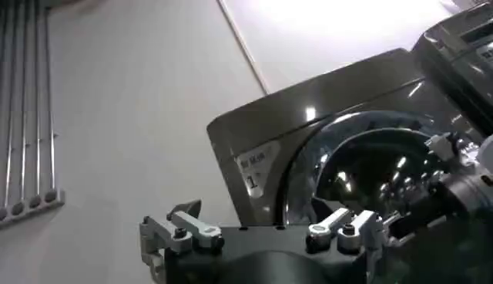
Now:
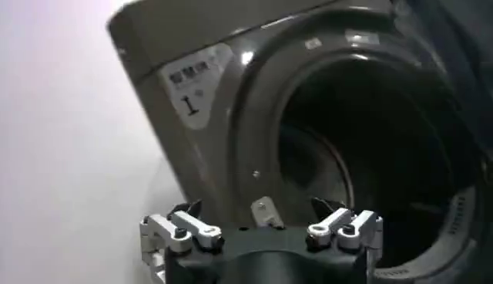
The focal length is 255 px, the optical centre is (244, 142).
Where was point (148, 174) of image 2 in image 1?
[223, 216]
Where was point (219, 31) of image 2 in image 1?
[273, 131]
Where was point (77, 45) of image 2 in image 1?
[179, 114]
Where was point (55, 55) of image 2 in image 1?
[165, 121]
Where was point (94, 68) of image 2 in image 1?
[189, 130]
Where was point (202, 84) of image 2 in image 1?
[260, 168]
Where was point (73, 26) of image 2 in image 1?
[178, 100]
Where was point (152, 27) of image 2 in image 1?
[232, 131]
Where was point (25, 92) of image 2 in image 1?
[145, 149]
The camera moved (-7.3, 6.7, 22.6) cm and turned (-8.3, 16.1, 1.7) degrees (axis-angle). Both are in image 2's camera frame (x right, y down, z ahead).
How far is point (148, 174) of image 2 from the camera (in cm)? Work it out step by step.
In image 1: (223, 216)
Lens distortion: small
With the camera's turn undone = (223, 216) rotated by (8.3, -16.1, -1.7) degrees = (151, 182)
Shift in y = 182 - 174 = 8 px, too small to triangulate
Depth ≈ 105.9 cm
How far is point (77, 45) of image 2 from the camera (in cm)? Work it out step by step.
In image 1: (179, 114)
Lens distortion: small
With the camera's turn undone = (179, 114) rotated by (8.3, -16.1, -1.7) degrees = (89, 73)
Shift in y = 73 - 45 = 28 px
Pixels from centre = 73 - 142 = -69 px
Depth = (focal length * move down - pixels from centre * move ahead) / shift = (255 * 6.7 - (-69) * 22.6) / 28 = (1708.5 - (-1559.4)) / 28 = 3267.9 / 28 = 116.7 cm
